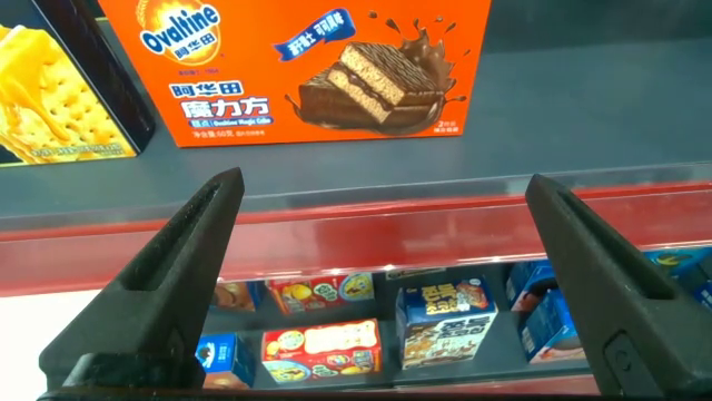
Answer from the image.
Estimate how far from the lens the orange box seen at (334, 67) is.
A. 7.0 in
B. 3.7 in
A
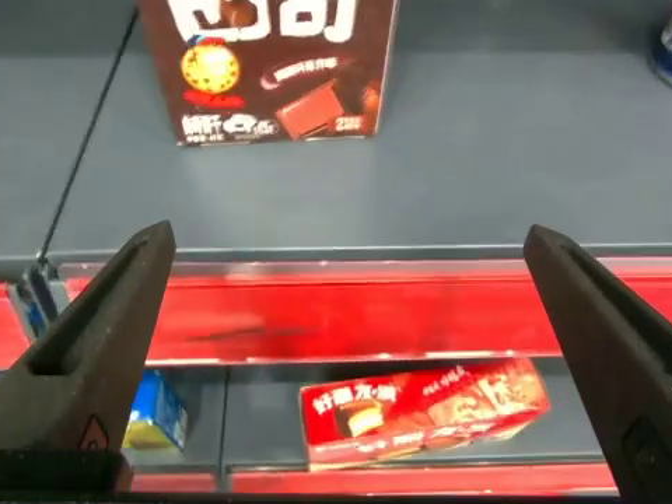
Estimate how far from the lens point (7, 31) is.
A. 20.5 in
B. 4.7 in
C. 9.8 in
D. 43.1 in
C
